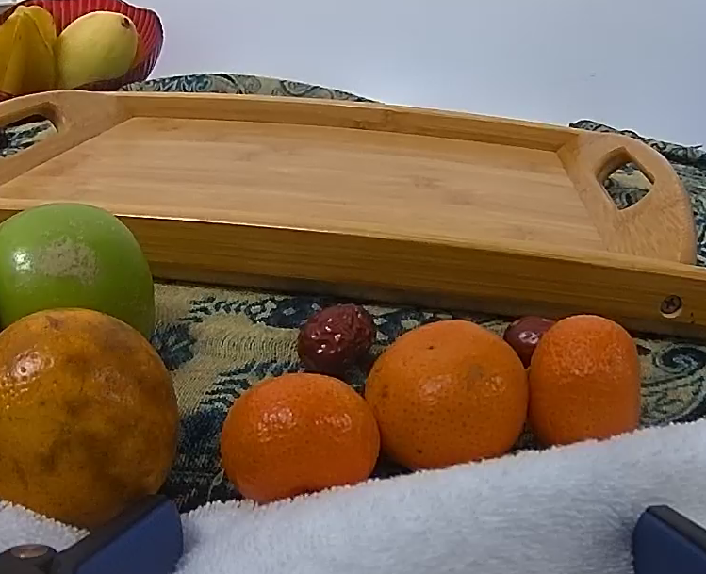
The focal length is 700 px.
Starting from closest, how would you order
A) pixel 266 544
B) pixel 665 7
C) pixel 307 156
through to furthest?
pixel 266 544
pixel 307 156
pixel 665 7

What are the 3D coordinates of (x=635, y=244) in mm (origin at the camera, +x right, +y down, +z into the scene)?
(116, -19, 273)

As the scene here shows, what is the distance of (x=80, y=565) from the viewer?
9.4 centimetres

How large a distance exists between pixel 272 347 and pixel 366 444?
0.074m

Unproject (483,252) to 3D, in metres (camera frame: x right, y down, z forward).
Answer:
(0.043, -0.012, 0.233)

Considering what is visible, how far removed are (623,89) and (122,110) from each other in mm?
567

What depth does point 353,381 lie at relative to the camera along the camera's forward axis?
0.690ft

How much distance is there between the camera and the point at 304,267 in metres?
0.246

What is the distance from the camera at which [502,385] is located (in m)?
0.166

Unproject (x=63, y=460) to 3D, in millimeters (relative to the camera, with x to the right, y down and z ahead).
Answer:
(-63, 36, 138)

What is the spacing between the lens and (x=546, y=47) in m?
0.762

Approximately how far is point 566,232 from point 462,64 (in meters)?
0.536

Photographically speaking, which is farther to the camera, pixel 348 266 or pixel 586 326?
pixel 348 266

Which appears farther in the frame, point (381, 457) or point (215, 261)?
point (215, 261)

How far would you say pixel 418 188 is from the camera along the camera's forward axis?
1.159 ft

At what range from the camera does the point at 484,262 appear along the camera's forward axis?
23.5 cm

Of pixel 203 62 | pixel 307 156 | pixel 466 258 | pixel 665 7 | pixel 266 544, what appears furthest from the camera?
pixel 203 62

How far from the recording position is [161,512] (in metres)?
0.129

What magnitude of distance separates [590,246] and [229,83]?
413 millimetres

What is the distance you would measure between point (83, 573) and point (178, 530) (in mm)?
42

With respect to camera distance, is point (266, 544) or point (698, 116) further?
point (698, 116)

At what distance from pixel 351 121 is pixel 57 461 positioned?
372 millimetres

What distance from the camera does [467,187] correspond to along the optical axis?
359 millimetres
